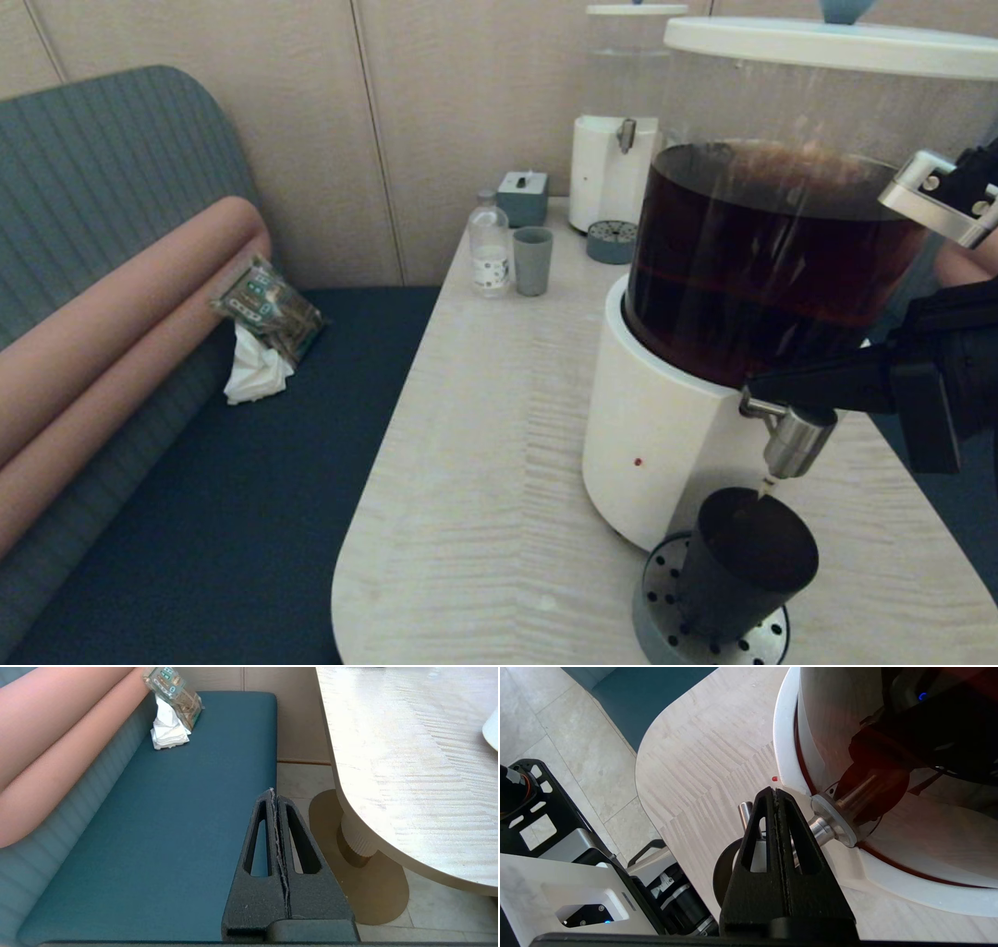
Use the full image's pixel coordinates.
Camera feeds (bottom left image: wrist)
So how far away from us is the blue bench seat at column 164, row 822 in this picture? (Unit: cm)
69.4cm
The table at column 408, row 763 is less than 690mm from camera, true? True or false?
True
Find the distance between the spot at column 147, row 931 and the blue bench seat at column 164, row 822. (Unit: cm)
28.6cm
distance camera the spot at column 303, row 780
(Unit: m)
1.525m
